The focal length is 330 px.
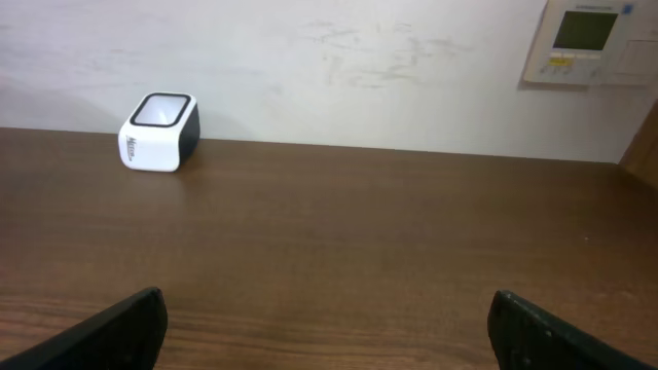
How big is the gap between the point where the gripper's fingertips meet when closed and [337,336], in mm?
209

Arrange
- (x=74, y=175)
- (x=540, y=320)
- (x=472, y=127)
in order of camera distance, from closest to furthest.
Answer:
(x=540, y=320) < (x=74, y=175) < (x=472, y=127)

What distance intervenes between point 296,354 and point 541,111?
0.61 meters

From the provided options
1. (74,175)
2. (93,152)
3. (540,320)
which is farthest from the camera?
(93,152)

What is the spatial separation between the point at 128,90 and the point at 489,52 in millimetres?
637

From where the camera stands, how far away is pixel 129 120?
0.50 m

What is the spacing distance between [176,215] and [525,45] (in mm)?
610

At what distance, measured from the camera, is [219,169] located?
533 millimetres

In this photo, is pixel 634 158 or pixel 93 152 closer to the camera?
pixel 93 152

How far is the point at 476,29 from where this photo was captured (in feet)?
1.80

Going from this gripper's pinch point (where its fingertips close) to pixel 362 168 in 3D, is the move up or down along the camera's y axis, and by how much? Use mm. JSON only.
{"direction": "up", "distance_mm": 62}

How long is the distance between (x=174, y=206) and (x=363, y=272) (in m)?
0.26

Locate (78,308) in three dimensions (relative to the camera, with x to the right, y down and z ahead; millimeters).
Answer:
(-215, 109, 287)

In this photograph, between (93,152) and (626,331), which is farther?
(93,152)

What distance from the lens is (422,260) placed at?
373 millimetres

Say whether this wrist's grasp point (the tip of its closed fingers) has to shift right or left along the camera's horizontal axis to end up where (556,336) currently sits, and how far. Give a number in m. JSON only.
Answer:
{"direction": "right", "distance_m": 0.048}

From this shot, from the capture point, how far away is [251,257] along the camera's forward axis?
36.0 centimetres

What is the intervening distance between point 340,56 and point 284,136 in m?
0.18

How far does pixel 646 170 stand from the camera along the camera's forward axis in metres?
0.61

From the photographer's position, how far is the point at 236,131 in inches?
24.72

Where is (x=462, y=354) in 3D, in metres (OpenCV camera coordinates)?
(0.113, 0.141, 0.274)

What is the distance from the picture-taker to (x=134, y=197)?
1.464 feet

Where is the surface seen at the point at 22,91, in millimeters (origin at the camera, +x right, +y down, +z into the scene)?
(-545, -165, 593)

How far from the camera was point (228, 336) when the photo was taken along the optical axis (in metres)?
0.27

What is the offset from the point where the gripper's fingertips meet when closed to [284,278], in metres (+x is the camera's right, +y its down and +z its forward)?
(-0.042, 0.060, 0.241)

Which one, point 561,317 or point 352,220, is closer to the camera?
point 561,317

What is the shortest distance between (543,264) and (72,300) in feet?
1.59
